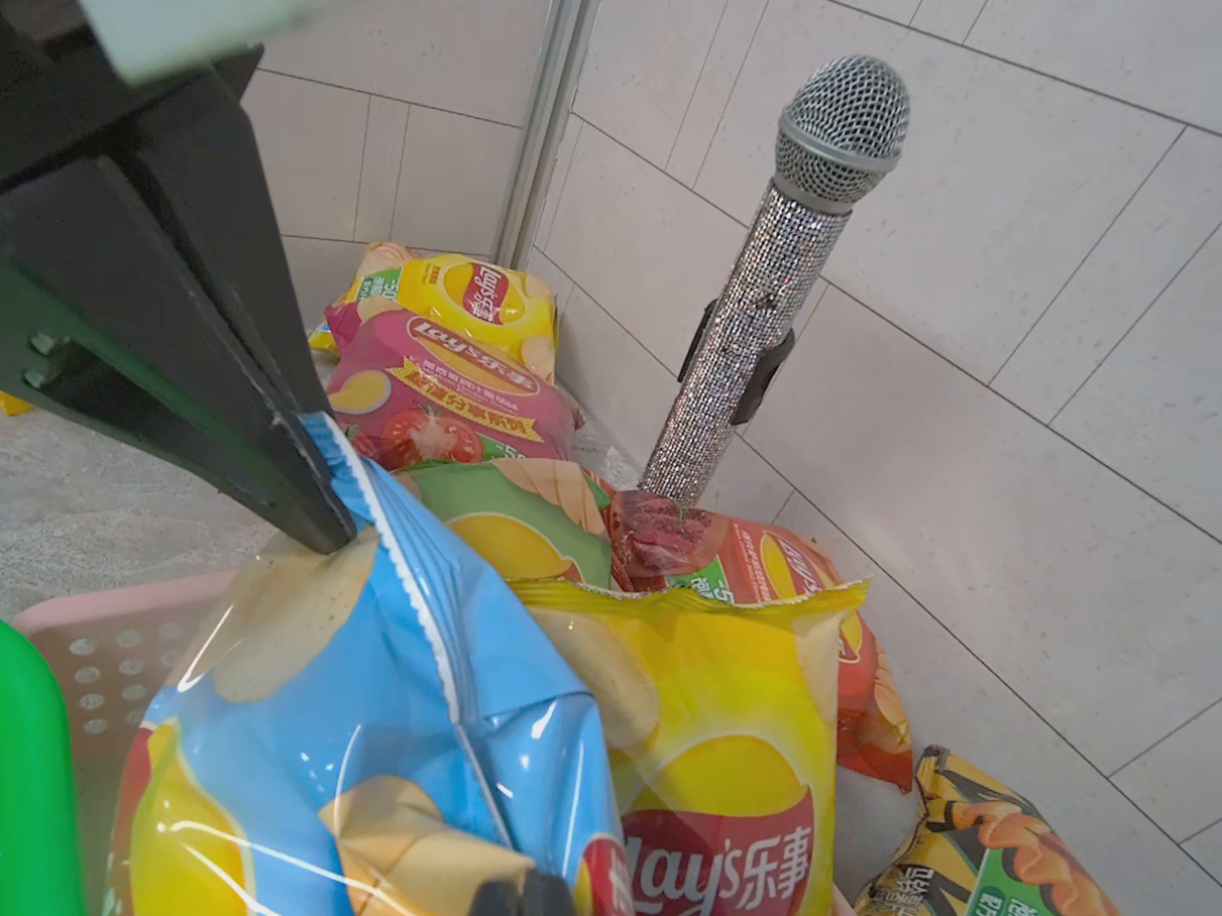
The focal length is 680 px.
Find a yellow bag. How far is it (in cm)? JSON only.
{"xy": [489, 302], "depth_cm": 58.1}
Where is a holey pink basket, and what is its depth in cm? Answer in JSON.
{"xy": [113, 639], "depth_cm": 26.6}
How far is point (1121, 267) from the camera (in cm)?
33.2
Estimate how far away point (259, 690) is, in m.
0.120
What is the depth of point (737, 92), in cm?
49.4
